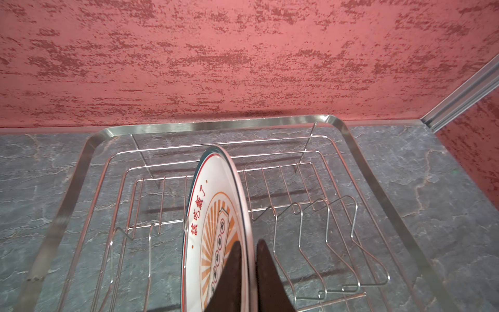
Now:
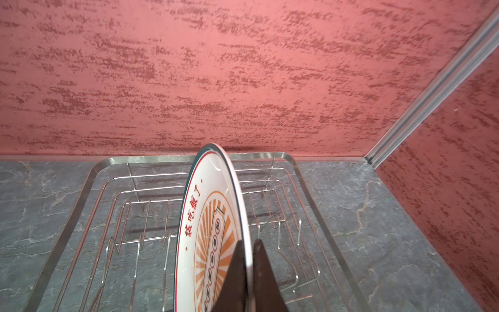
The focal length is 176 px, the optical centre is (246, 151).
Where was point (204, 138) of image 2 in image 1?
[222, 101]
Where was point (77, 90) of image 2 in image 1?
[63, 43]
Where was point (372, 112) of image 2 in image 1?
[450, 55]
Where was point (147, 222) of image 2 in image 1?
[163, 201]
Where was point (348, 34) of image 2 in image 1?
out of view
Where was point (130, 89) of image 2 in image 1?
[126, 37]
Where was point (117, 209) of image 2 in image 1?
[130, 187]
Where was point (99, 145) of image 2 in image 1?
[106, 113]
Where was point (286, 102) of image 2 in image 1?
[331, 44]
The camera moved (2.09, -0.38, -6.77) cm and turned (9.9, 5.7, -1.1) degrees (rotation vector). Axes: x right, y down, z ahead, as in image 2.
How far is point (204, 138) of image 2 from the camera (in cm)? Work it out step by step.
Match in image 1: (222, 101)
Lens distortion: small
Without the rotation = (222, 101) rotated by (-9.9, -5.7, 1.1) degrees = (206, 131)
Parallax in y = 131 − 138 = -7 px, too small to triangulate
Depth by eye ≈ 41.1 cm
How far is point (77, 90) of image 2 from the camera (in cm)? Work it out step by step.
Match in image 1: (63, 43)
Lens distortion: small, but non-square pixels can throw off triangulation
Depth by eye ≈ 29.5 cm
